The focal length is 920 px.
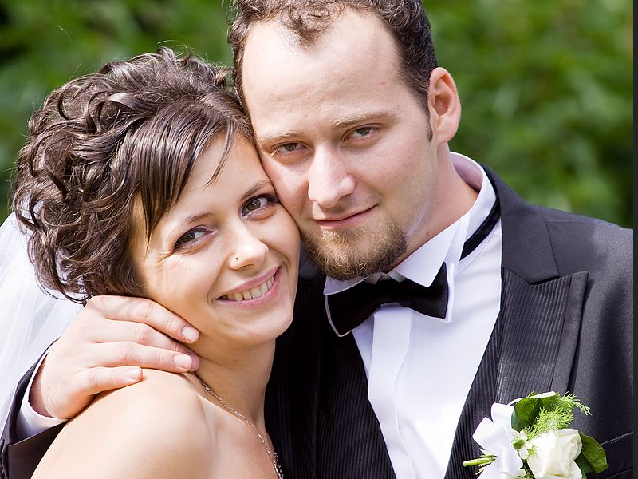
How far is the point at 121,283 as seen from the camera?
289 cm

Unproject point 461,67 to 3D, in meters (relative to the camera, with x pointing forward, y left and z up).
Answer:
(5.68, -0.88, 1.06)

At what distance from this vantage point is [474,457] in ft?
9.62

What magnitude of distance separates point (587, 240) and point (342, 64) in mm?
1083

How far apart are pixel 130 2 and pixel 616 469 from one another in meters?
3.93

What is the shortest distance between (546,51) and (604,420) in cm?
321

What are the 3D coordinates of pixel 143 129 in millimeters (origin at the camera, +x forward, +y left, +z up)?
(2784, 528, 331)

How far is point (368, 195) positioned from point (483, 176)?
2.10 feet

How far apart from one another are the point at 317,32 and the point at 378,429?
1.31m

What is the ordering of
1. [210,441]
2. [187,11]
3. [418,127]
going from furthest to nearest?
[187,11] > [418,127] > [210,441]

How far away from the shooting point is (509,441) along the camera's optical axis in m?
2.66

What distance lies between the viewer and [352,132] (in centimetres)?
299

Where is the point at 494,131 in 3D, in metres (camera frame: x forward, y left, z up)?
(5.59, -1.06, 0.65)

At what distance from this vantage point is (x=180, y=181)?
107 inches

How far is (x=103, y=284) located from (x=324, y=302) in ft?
2.72

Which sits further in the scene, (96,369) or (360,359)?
(360,359)

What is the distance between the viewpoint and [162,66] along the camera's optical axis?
3079 mm

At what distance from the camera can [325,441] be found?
10.3ft

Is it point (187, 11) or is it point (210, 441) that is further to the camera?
point (187, 11)

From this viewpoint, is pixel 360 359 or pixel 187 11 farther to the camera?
pixel 187 11

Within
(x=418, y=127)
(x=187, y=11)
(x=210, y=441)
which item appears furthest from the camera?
(x=187, y=11)

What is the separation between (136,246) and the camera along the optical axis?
9.30 feet

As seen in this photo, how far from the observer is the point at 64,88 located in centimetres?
307
